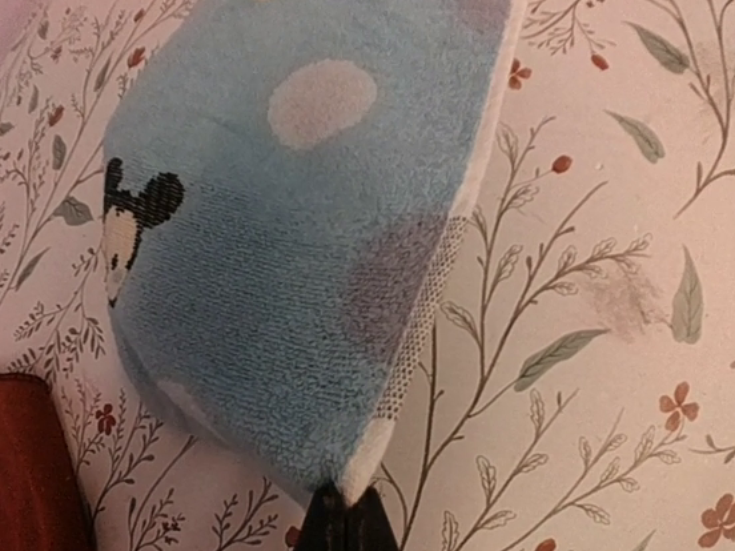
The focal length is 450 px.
### Find the distance between the surface at 12,455 and the surface at 499,443.
~21.9 centimeters

### Between the surface at 97,29 and the surface at 442,151, which is nearer the lens?
The surface at 442,151

### From the camera, how far is the surface at 168,454?
~16.4 centimeters

### Tell me how far into the scene the surface at 12,455 sits, measured from the camera.
~16.2 centimeters

### Between the surface at 168,454 and the surface at 442,151, how far is it?
~15.8 centimeters

### Checking: how far is the surface at 499,443 from my camera right now?
~13.3 centimeters

### What's the distance from my viewpoint to the surface at 472,105?
~15.1 centimeters

### how far away is the surface at 665,320 from the camera in this shot
~12.6 centimeters

